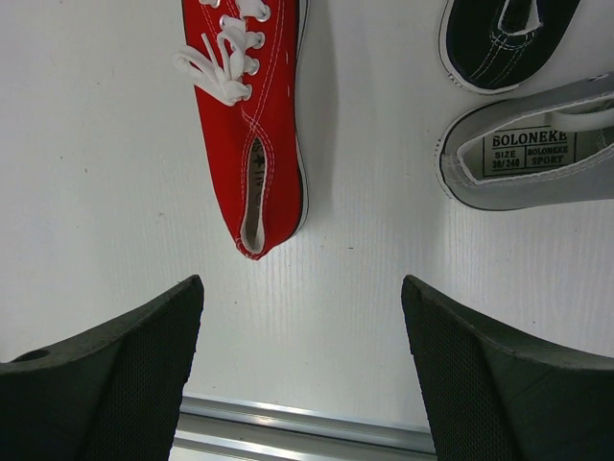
Q1. If the photo were read like a map with north at the top, which of the red shoe or the grey sneaker at (538, 149) would be further south?
A1. The grey sneaker.

Q2. If the robot finishes with the red shoe and moves on to the black sneaker at (495, 42), is its sideways motion in the image to the right or left?
A2. Right.

Q3. To bring the black sneaker at (495, 42) horizontally closer to the red shoe, is moving it rightward in the image the wrong way?
A3. Yes.

